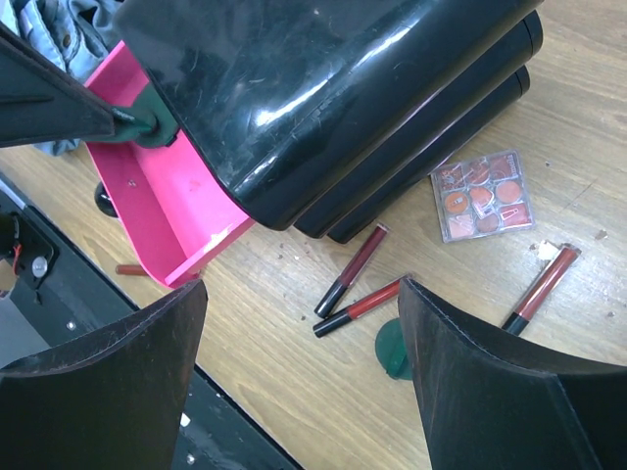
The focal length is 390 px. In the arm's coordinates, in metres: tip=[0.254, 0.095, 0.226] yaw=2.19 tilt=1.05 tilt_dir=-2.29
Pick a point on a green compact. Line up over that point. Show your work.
Green compact: pixel (392, 348)
Where the gripper would land: (399, 286)
Gap right in the image: about -0.007 m
Gap up in the image: about -0.053 m
Image right, in the arm's axes = (cos(yaw), sin(yaw)) = (cos(2.19), sin(2.19)) = (-0.580, 0.814)
Image up, in the arm's axes = (-sin(yaw), cos(yaw)) = (-0.814, -0.580)
Move = gap right * image right + gap up * image up = -0.007 * (-0.580, 0.814) + (-0.053) * (-0.814, -0.580) = (0.047, 0.025) m
Goal = tip + move = (0.254, 0.095) + (0.047, 0.025) = (0.301, 0.120) m
Length of the move = sqrt(0.047^2 + 0.025^2) = 0.053 m
Already lined up (within 0.02 m)? 0.053 >= 0.02, so no
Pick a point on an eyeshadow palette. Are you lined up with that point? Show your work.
Eyeshadow palette: pixel (485, 194)
Where the gripper would land: (399, 286)
Gap right in the image: about 0.076 m
Gap up in the image: about 0.074 m
Image right, in the arm's axes = (cos(yaw), sin(yaw)) = (cos(2.19), sin(2.19)) = (-0.580, 0.814)
Image up, in the arm's axes = (-sin(yaw), cos(yaw)) = (-0.814, -0.580)
Move = gap right * image right + gap up * image up = 0.076 * (-0.580, 0.814) + 0.074 * (-0.814, -0.580) = (-0.104, 0.019) m
Goal = tip + move = (0.254, 0.095) + (-0.104, 0.019) = (0.150, 0.114) m
Length of the move = sqrt((-0.104)^2 + 0.019^2) = 0.106 m
Lined up (within 0.02 m)? 0.106 >= 0.02, so no
